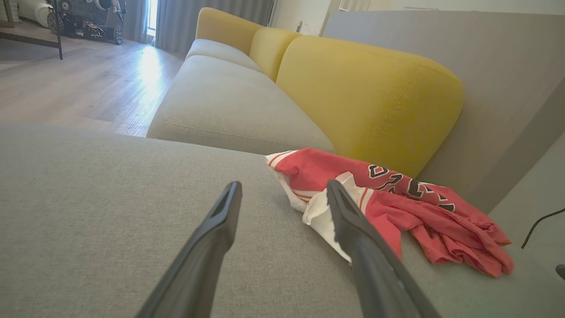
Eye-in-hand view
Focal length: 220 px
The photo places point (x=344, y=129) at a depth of 30 inches.
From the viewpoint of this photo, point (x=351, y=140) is 29 inches away.
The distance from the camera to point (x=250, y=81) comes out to 41 inches.
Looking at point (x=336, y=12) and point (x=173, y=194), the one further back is point (x=336, y=12).
